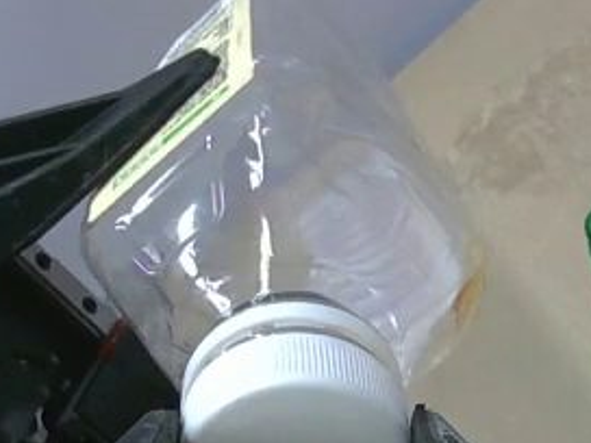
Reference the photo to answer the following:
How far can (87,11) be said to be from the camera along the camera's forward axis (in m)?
0.66

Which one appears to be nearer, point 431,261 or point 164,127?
point 431,261

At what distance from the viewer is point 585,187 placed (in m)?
0.58

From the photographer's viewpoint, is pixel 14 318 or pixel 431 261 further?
pixel 14 318

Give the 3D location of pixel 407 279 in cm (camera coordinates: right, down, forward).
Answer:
(2.3, 1.2, 17.7)

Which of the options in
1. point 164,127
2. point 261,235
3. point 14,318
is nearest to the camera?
point 261,235

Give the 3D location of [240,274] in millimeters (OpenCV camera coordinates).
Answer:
(-11, 11, 171)

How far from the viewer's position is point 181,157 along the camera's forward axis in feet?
0.61

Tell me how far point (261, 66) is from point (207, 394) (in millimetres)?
88

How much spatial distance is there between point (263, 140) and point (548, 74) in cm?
50.8

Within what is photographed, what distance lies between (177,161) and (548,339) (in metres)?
0.41

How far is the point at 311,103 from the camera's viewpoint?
0.19m

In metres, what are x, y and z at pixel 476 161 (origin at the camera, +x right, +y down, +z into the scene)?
(0.136, -0.044, 0.647)

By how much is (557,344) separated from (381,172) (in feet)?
1.28

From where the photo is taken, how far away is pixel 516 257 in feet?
1.92

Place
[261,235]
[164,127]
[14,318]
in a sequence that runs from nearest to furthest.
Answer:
[261,235]
[164,127]
[14,318]

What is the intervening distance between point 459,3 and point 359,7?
93 mm

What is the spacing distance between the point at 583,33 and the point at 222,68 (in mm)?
498

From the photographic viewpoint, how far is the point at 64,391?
248 mm

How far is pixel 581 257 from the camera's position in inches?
21.80

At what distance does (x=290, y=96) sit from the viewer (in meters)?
0.19

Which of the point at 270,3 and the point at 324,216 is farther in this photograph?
the point at 270,3

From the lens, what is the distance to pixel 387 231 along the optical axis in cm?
17.8
